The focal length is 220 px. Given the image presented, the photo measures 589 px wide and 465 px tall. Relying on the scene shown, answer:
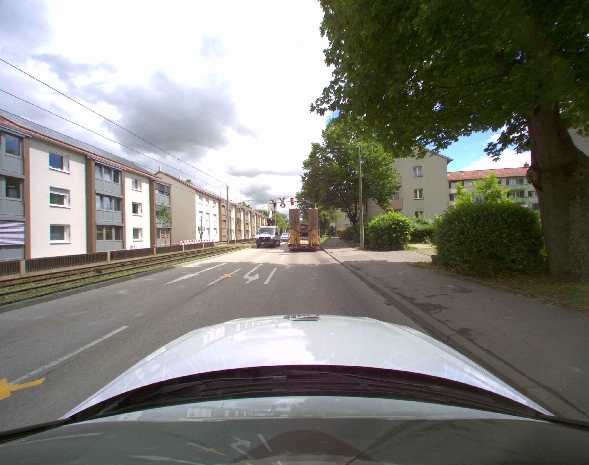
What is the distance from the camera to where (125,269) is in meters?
10.3

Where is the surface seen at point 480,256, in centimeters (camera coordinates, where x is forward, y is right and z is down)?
(583, 480, 67)

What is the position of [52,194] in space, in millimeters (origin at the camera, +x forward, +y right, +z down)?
(15966, -17840, -2653)

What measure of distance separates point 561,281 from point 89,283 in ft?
42.9

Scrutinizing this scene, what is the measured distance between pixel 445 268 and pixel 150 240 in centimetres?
2779

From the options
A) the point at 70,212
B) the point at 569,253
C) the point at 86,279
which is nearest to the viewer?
the point at 569,253

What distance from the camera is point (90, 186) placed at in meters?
18.0

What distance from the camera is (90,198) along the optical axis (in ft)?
58.9

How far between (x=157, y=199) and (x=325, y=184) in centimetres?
1964

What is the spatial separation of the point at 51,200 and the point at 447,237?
24251mm

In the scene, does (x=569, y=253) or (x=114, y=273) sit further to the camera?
(x=114, y=273)

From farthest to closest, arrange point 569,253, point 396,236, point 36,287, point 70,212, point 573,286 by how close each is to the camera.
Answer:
point 70,212 > point 396,236 > point 36,287 > point 569,253 > point 573,286

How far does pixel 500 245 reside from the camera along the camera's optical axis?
5.60 metres

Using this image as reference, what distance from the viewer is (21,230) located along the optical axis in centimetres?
1356

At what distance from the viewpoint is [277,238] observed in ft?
80.5

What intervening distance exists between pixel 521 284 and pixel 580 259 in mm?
1105

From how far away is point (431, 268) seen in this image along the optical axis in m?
7.46

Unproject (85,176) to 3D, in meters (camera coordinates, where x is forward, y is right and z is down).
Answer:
(18.02, -17.43, -4.40)

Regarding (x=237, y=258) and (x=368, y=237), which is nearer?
(x=237, y=258)

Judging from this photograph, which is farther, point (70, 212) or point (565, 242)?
point (70, 212)

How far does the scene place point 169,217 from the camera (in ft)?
75.6

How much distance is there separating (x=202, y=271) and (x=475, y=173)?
62.9 metres

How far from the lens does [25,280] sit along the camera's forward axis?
8999mm
